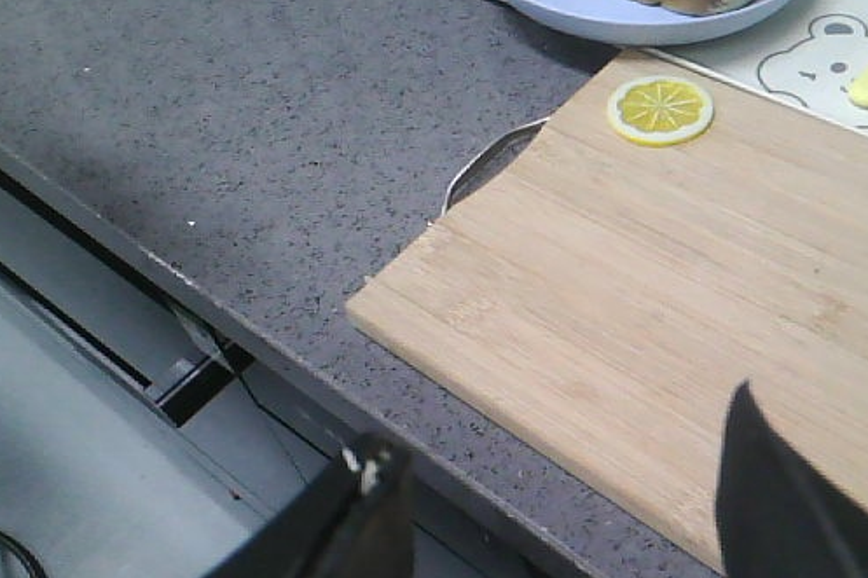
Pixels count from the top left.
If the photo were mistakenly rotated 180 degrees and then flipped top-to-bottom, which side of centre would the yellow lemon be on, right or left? Left
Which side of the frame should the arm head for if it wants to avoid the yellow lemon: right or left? Left
